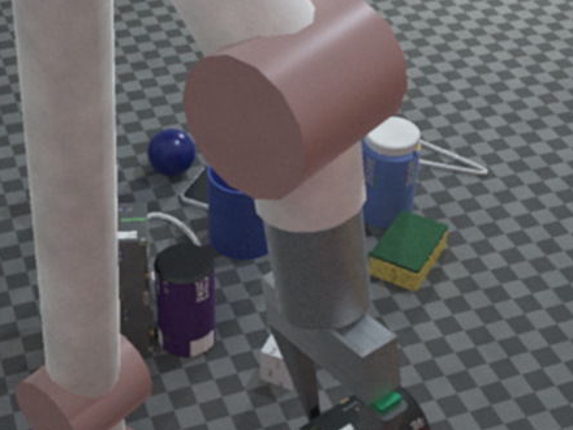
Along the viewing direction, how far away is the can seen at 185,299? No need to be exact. 1.1m
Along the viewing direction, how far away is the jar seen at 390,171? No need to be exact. 1.3m
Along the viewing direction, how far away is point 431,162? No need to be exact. 1.5m
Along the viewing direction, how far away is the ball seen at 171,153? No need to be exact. 1.4m
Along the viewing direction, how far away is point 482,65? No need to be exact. 1.7m
